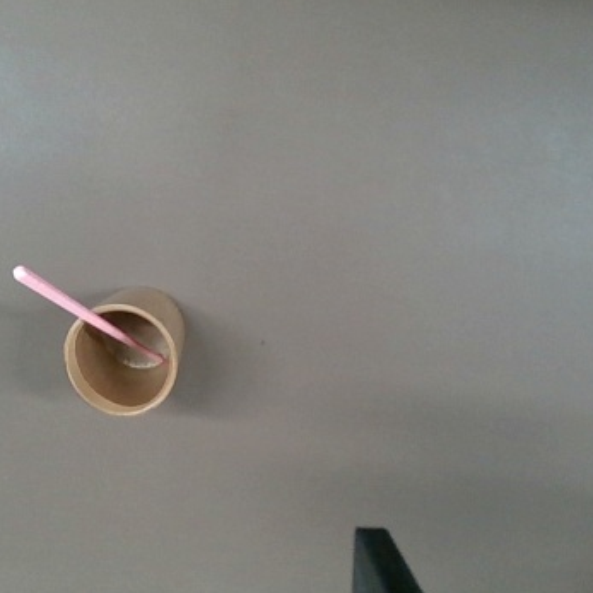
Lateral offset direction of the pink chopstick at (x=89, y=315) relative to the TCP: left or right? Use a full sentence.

In this image, the pink chopstick at (x=89, y=315) sits on the gripper's left.

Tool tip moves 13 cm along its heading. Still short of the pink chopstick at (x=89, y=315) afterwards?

yes

